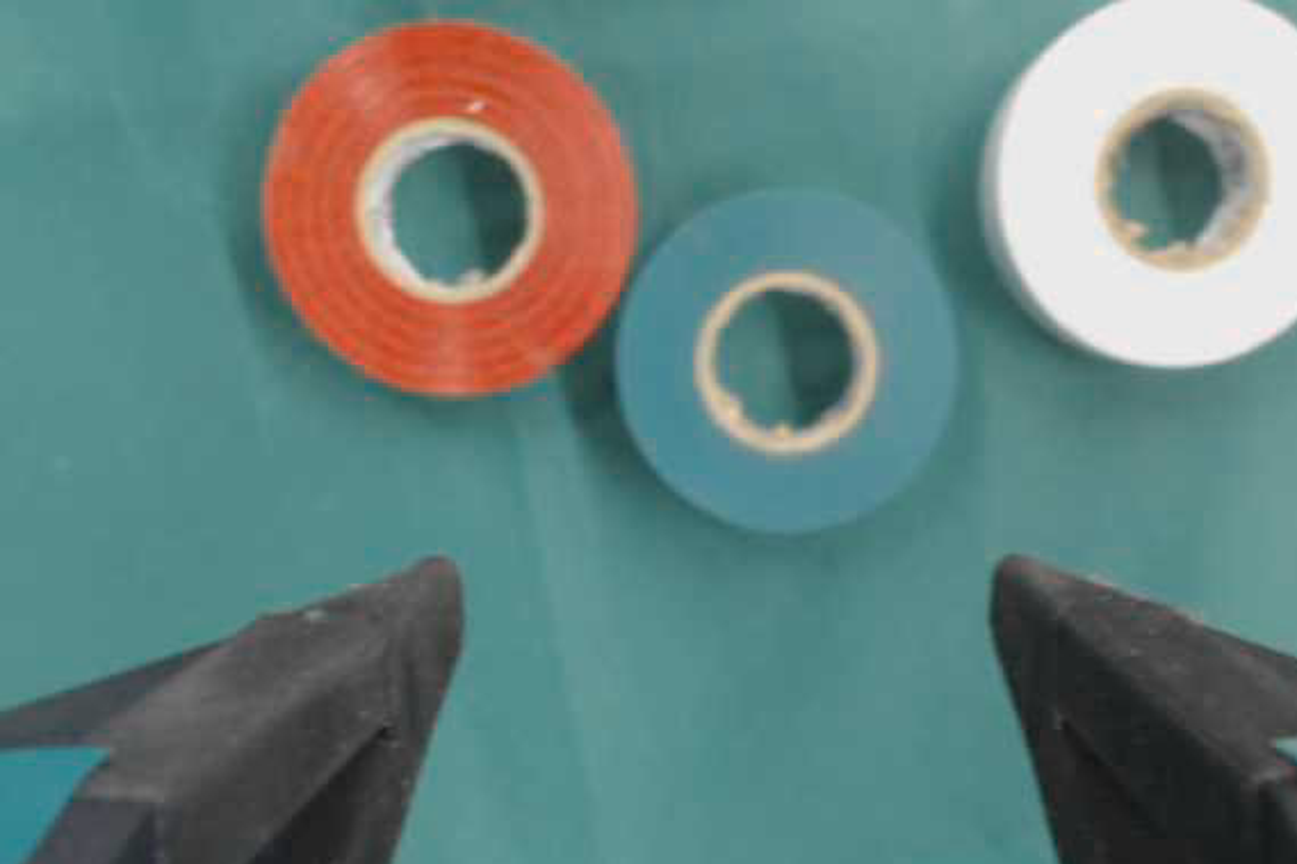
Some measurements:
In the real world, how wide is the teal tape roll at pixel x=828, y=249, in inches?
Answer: Side to side, the width of the teal tape roll at pixel x=828, y=249 is about 2.8 inches.
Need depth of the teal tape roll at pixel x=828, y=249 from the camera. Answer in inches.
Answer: The camera sees the teal tape roll at pixel x=828, y=249 at a depth of 11.8 inches.
